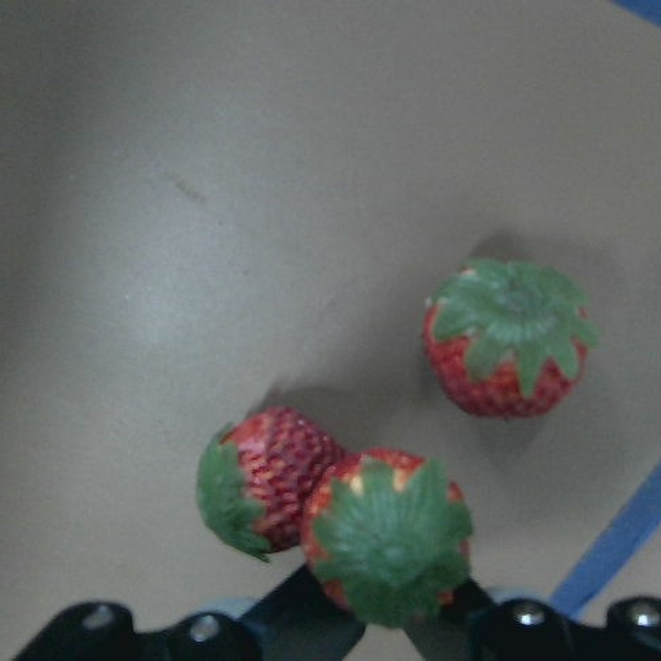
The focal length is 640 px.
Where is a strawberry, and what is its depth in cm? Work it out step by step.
Location: (508, 333)
Opposite edges: (423, 332), (593, 346)
Span in pixels = sqrt((593 - 423)**2 + (346 - 332)**2) = 171 px
Physical span ~ 3.0 cm
Depth = focal length * physical span / span in pixels = 640 * 3.0 / 171 = 11.2 cm
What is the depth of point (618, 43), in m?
0.118
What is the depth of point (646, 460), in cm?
14.6
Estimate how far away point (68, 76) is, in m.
0.133
